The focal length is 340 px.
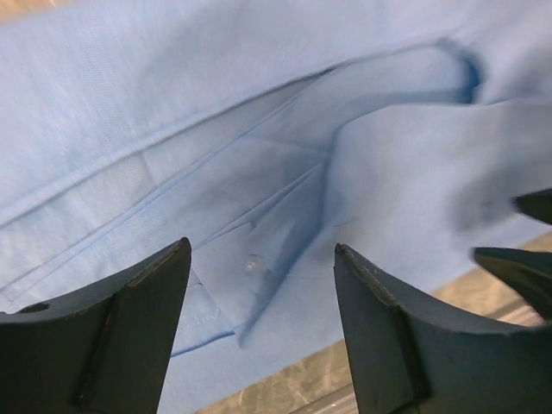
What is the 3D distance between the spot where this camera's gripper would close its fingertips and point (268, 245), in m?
0.08

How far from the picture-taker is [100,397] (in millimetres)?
76

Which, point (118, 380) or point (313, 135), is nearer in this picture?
point (118, 380)

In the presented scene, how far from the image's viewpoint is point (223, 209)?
210 millimetres

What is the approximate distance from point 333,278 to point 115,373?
0.605 ft

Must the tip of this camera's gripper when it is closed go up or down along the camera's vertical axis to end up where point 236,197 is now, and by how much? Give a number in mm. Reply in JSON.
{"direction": "up", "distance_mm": 25}

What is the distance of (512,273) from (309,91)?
157 millimetres

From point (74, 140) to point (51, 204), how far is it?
1.55 inches

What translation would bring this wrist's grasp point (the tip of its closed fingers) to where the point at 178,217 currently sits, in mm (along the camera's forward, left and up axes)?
(56, 52, 12)

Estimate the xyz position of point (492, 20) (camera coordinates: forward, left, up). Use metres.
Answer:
(0.210, -0.137, 0.119)

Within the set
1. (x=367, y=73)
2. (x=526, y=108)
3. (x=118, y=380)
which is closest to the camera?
(x=118, y=380)

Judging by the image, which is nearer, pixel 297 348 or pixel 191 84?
pixel 191 84

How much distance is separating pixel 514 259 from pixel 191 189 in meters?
0.19

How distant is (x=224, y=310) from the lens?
0.23 meters

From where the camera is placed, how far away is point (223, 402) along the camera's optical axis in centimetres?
25.9

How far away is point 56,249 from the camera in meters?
0.19

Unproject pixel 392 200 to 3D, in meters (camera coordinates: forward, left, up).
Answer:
(0.240, -0.084, 0.006)

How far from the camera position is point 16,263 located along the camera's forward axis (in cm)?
19.0

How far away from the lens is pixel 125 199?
196mm

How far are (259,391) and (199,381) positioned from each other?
51 millimetres

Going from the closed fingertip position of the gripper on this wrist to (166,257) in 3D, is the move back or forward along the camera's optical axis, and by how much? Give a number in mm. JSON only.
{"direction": "back", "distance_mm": 29}

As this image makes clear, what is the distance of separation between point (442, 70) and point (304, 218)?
0.429ft

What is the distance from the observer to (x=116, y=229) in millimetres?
198

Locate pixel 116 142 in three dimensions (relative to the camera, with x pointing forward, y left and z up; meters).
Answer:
(0.186, 0.087, 0.037)

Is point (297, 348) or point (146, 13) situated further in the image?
point (297, 348)

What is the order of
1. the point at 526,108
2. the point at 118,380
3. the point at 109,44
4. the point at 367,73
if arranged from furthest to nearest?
1. the point at 526,108
2. the point at 367,73
3. the point at 109,44
4. the point at 118,380

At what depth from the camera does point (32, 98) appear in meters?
0.17
